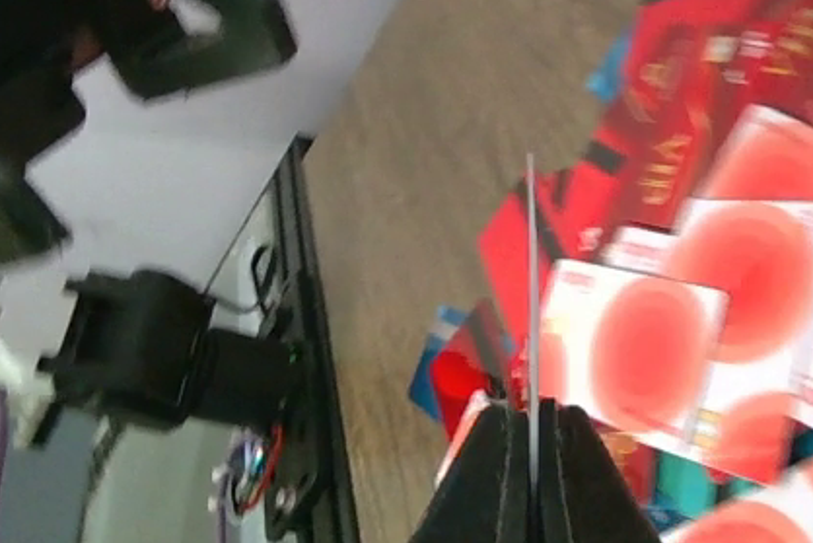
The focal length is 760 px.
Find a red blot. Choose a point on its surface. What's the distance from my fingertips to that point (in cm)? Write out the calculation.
Where the fingertips would meet: at (531, 451), depth ≈ 9.5 cm
Red blot: at (650, 351), depth ≈ 26.3 cm
Forward = object depth - fingertip depth = 26.3 - 9.5 = 16.8 cm
Right of the fingertips ≈ 4.4 cm
Down from the fingertips ≈ 2.6 cm
Total distance = √(forward² + right² + down²) = √(16.8² + 4.4² + 2.6²) = 17.6 cm
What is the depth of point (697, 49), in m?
0.312
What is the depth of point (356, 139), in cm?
61.8
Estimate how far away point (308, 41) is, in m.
0.725
